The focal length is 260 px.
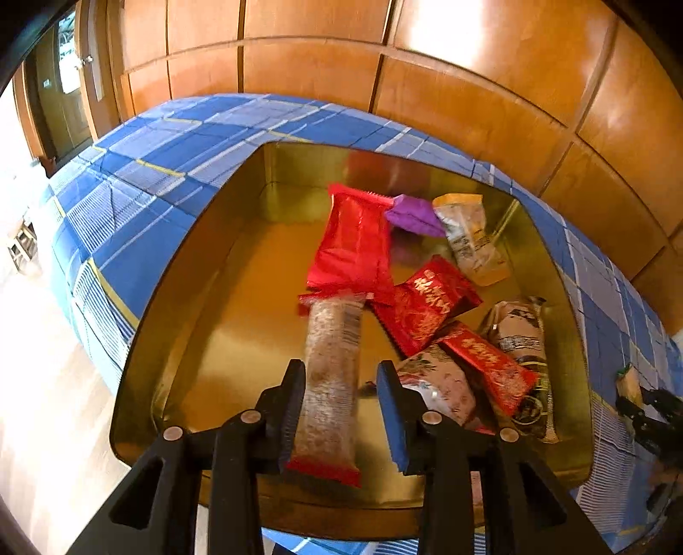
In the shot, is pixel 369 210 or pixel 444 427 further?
pixel 369 210

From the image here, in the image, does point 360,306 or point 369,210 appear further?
point 369,210

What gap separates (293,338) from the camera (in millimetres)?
167

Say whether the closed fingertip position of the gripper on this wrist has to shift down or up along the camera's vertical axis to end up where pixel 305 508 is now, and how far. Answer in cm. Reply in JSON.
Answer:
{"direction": "down", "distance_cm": 8.1}

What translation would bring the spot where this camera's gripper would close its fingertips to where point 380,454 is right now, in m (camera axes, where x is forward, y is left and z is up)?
(0.003, -0.025, -0.056)

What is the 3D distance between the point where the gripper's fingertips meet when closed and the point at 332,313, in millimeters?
30

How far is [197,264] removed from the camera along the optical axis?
0.155 m

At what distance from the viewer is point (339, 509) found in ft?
0.365

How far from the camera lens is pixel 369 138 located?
34.7cm

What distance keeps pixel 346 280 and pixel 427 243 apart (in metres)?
0.103

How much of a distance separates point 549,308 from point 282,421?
8.59 inches

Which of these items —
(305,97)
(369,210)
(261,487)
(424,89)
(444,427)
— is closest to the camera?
(444,427)

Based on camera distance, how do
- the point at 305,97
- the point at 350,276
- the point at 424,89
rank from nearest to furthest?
1. the point at 350,276
2. the point at 424,89
3. the point at 305,97

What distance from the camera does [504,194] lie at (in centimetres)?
21.9

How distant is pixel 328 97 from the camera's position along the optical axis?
1.488 ft

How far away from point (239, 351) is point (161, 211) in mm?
186

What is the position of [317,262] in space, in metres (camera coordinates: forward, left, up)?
(0.178, 0.015, 0.025)

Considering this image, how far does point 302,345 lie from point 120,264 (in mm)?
184

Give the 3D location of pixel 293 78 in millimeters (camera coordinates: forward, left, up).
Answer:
(440, 106, 506)

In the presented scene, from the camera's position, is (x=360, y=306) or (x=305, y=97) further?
(x=305, y=97)

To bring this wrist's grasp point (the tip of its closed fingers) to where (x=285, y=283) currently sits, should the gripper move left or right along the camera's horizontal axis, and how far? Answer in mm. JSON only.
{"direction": "left", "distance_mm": 39}

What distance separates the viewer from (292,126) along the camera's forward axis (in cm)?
35.0

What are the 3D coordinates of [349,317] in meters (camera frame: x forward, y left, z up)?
(0.145, -0.006, -0.011)

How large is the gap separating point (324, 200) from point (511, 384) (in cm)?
22.4

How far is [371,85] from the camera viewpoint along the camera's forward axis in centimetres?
39.7

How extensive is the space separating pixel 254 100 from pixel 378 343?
22.93 inches

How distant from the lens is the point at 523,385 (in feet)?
0.411
